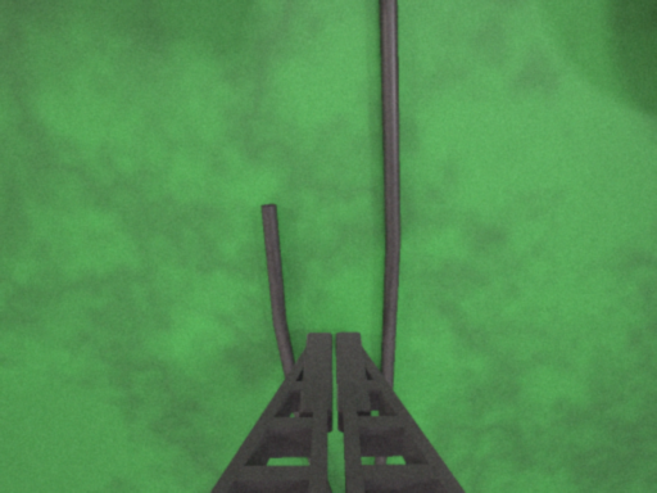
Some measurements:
<question>Depth reading at the spot at pixel 48,171 in centimetres?</question>
<answer>It's roughly 11.0 cm from the lens.</answer>
<question>Tell me how far into the scene the spot at pixel 593,331 sits, measured from the camera. I need it in centimetres.</question>
<answer>The spot at pixel 593,331 sits about 12.6 cm away.</answer>
<question>Based on this photo, what's the distance between the spot at pixel 50,131 and the spot at pixel 62,117 in centimetres?</question>
<answer>Somewhere around 0.6 cm.</answer>
<question>How far does the spot at pixel 562,37 lie from the point of view of this shot in centimetres?</question>
<answer>9.8 cm or so.</answer>
